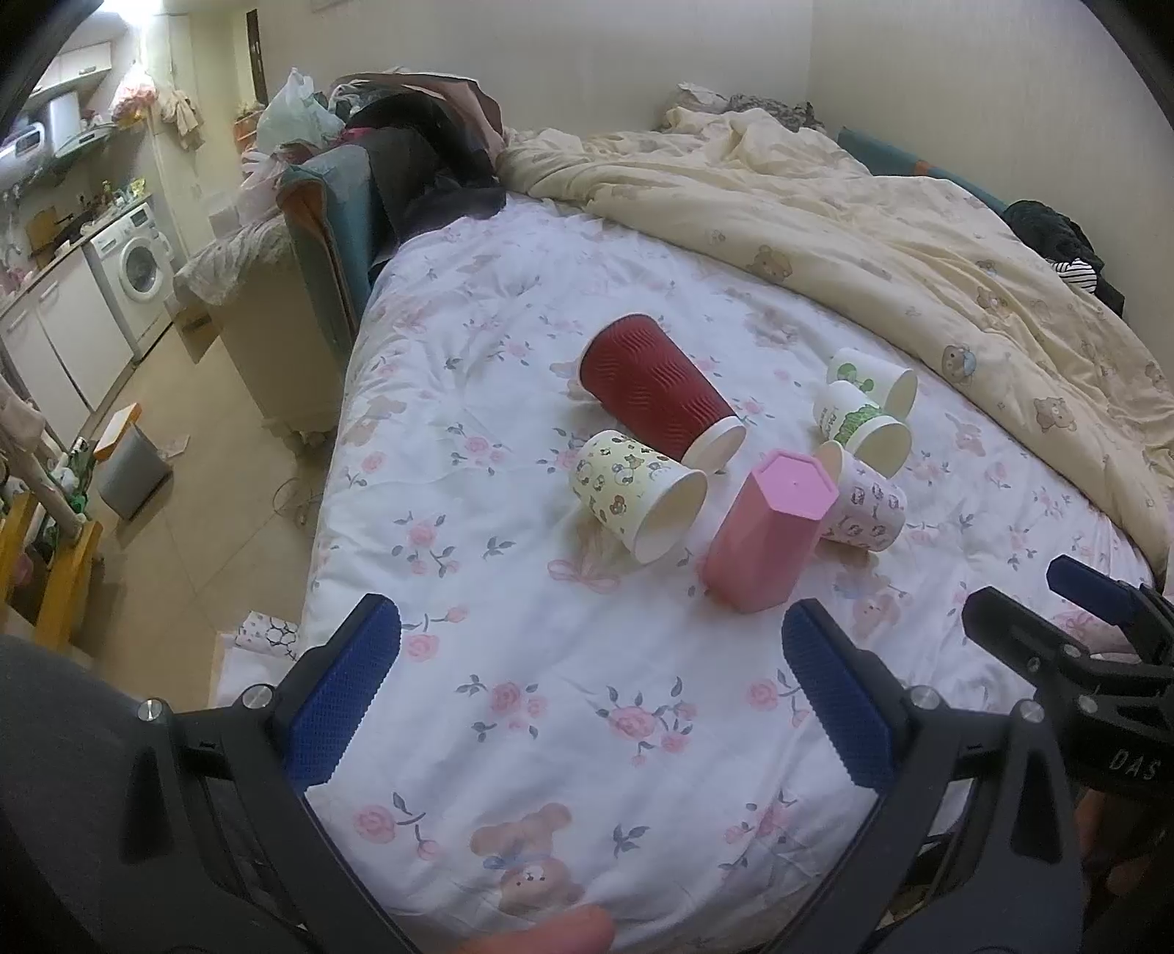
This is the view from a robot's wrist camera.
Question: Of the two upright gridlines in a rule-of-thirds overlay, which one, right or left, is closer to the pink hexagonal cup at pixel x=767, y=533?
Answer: Right

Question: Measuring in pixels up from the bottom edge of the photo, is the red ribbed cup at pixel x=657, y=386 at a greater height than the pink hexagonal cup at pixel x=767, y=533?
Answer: Yes

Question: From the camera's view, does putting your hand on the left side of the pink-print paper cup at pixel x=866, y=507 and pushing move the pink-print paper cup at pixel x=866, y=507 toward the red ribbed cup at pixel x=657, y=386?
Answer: No

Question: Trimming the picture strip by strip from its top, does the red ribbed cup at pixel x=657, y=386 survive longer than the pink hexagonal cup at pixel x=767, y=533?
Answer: No

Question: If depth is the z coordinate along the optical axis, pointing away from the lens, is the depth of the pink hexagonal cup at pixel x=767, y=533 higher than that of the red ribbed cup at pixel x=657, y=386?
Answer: No

